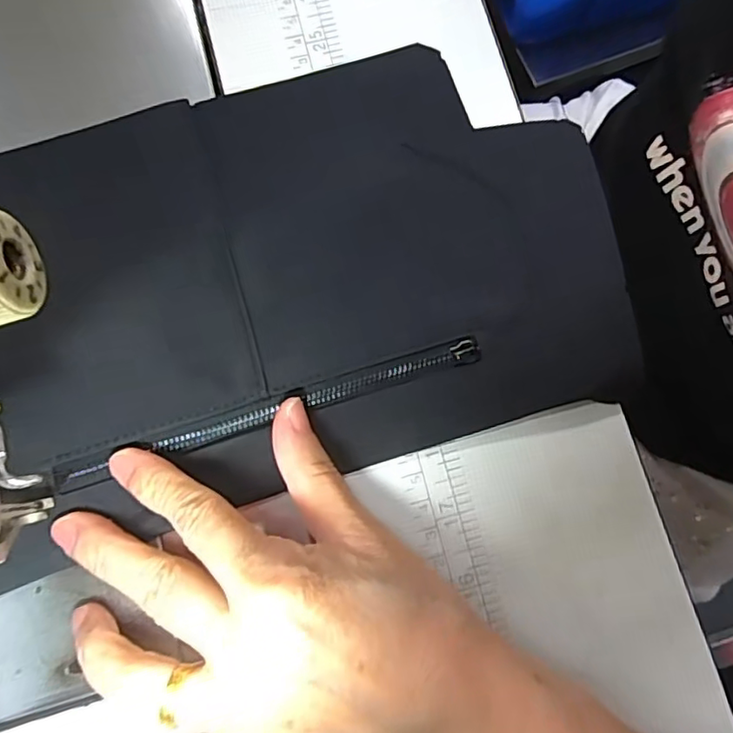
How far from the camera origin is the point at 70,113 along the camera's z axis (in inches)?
14.39

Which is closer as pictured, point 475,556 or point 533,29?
point 475,556

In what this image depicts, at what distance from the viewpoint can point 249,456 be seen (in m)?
0.212

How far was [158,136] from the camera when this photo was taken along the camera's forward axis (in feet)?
0.759

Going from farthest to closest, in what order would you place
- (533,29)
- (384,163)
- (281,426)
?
(533,29), (384,163), (281,426)

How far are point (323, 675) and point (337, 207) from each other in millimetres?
162

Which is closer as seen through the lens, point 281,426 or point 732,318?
point 281,426

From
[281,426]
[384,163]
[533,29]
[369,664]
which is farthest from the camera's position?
[533,29]

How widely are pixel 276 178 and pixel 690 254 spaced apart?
19.0 centimetres

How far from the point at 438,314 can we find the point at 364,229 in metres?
0.046

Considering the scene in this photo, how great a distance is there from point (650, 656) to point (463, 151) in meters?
0.203

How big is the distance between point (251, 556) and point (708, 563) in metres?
0.361

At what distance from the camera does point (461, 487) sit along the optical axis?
214 mm

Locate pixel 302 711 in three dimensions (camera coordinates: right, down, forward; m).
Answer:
(-0.017, 0.094, 0.167)

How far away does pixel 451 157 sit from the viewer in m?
0.230

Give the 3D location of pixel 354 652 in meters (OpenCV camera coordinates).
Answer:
(-0.003, 0.079, 0.166)

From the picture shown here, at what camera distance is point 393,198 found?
0.229 m

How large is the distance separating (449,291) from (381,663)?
12.8 centimetres

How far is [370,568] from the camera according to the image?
0.589 ft

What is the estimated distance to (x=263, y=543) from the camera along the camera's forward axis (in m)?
0.178

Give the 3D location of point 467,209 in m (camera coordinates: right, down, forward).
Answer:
(0.041, -0.064, 0.228)

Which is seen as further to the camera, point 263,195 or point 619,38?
point 619,38

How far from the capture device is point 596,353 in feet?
0.700
